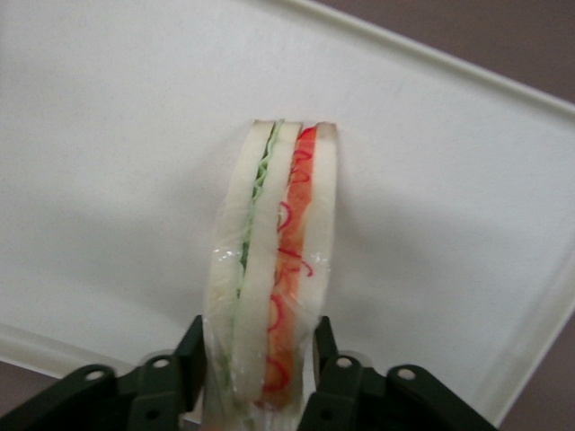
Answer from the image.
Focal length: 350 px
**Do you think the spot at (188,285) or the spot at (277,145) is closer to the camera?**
spot at (277,145)

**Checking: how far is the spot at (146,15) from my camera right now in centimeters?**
18.5

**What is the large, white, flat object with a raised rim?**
It is a white tray.

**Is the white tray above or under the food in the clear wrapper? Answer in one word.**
Under

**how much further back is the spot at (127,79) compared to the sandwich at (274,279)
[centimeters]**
5.5

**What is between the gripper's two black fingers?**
A wrapped sandwich

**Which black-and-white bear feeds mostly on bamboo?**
The giant panda

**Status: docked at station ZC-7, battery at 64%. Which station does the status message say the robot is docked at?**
Station ZC-7

